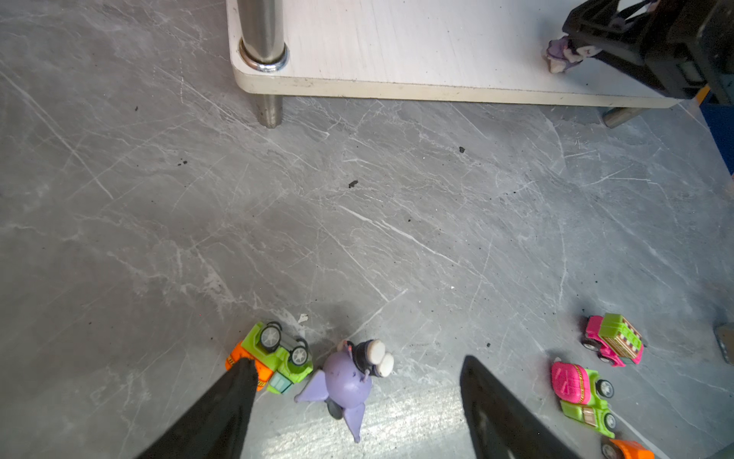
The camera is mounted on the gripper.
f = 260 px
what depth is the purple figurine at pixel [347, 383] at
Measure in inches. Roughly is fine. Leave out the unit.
7
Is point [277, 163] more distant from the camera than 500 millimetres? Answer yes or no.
no
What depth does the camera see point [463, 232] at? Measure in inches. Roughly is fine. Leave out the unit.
10
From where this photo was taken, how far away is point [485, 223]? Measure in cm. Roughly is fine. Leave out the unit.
27
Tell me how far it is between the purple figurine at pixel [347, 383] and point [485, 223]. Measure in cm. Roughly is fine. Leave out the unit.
20
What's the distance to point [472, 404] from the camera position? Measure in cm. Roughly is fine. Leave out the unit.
8
